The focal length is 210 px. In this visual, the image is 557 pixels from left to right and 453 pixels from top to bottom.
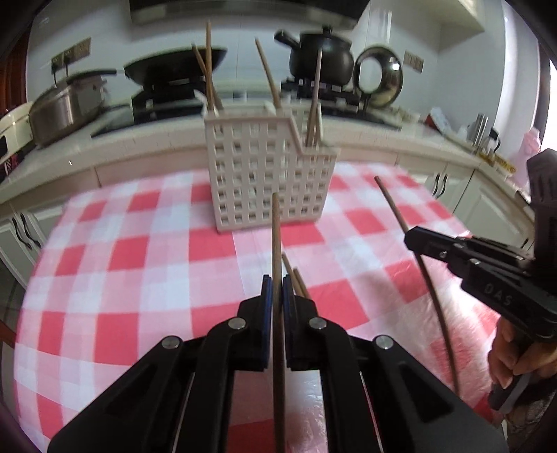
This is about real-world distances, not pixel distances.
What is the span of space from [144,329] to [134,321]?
0.049 ft

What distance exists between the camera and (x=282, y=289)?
11.9cm

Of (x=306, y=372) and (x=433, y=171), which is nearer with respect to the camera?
(x=306, y=372)

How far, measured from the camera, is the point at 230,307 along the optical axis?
7.57 inches

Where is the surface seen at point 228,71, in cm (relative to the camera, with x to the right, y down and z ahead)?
(-20.4, -65.4, 70.2)

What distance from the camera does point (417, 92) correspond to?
3.011ft

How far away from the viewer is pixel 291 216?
0.908 feet

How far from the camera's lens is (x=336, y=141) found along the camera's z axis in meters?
0.406

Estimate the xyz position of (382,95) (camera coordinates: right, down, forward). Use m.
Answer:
(0.420, -0.540, 0.668)

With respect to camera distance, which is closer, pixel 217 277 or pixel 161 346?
pixel 161 346

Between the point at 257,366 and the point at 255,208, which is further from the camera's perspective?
the point at 255,208

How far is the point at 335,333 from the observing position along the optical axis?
0.074 metres

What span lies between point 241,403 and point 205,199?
276mm

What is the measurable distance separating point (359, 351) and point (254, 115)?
19.0 centimetres

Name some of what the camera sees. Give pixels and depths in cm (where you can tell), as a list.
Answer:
- black wok [174,66]: 36.8 cm
- steel pot [66,108]
- brown chopstick [275,237]
- white lattice utensil basket [268,174]: 22.7 cm
- black clay pot [336,61]: 47.1 cm

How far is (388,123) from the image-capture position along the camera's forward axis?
515 millimetres

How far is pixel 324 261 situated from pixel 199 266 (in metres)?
0.143

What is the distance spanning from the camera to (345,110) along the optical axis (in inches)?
21.76
